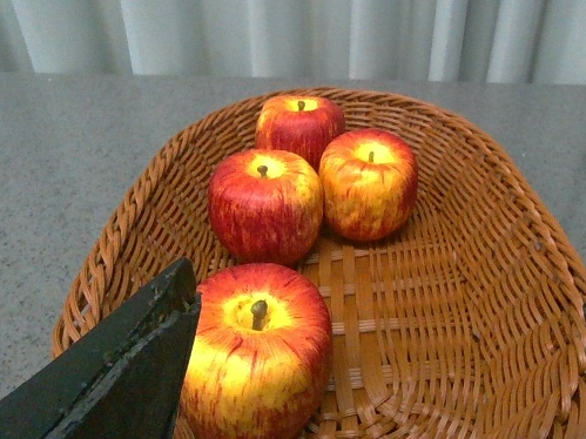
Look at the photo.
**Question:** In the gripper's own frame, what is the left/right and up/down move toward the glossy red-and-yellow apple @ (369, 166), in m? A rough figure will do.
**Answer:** Right 0.01 m, down 0.08 m.

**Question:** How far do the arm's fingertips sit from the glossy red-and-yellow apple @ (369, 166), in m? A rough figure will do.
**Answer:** 0.19 m.

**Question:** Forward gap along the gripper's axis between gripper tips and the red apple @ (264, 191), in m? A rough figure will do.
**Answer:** 0.14 m.

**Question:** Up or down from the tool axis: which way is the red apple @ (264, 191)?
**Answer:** Down.

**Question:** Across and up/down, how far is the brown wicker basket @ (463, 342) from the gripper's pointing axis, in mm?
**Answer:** Right 57 mm, down 137 mm.

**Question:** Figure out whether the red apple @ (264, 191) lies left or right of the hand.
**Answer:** Left.

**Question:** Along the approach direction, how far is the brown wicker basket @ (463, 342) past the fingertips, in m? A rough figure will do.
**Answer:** 0.09 m.

